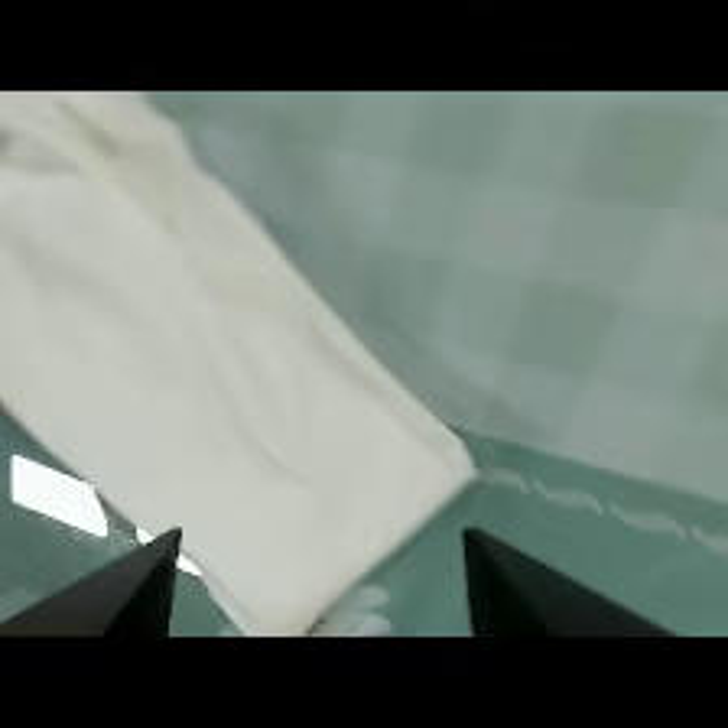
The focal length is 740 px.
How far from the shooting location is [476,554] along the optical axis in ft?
0.607

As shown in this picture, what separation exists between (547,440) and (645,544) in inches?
2.61

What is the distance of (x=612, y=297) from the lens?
0.337 m

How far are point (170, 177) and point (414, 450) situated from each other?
202 millimetres

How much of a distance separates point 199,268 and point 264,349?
5.9 centimetres

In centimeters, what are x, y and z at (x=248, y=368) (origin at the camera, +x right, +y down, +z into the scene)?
(-3.8, -2.0, 41.9)

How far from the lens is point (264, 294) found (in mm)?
408

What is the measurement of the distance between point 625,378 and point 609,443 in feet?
0.108

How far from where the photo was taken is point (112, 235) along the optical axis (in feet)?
1.413

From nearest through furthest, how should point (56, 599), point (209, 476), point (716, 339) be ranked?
point (56, 599) → point (716, 339) → point (209, 476)

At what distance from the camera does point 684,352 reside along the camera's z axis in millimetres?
329

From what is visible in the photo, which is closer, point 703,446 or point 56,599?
point 56,599

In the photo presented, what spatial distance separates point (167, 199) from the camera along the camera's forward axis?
417mm

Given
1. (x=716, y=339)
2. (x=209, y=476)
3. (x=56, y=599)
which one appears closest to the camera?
(x=56, y=599)

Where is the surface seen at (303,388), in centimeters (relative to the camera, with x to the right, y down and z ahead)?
(-0.7, -0.9, 41.1)

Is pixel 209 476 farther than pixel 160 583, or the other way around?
pixel 209 476

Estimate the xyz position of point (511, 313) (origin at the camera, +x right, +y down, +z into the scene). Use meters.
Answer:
(0.096, -0.044, 0.363)

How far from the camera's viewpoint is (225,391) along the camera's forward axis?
42.7 cm

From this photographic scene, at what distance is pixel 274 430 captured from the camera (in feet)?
1.390

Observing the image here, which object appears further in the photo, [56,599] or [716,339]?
[716,339]

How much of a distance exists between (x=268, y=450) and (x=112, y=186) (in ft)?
0.570

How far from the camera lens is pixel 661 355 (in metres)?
0.334
